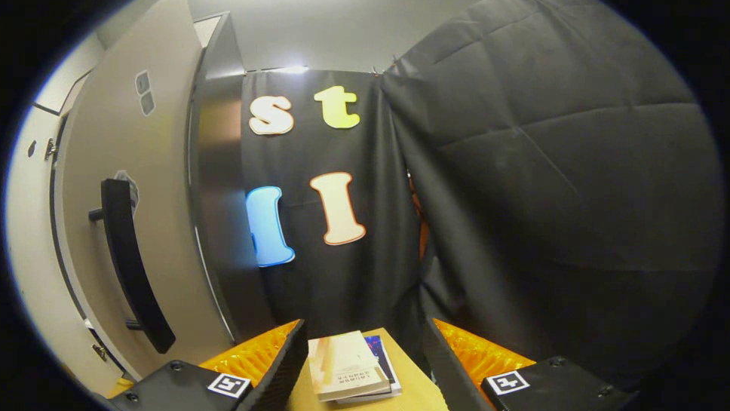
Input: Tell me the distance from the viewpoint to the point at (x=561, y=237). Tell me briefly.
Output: Approximately 409 mm.
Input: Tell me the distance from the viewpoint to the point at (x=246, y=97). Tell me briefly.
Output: Approximately 892 mm.
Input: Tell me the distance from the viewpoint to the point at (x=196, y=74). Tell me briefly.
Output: Approximately 276 mm.
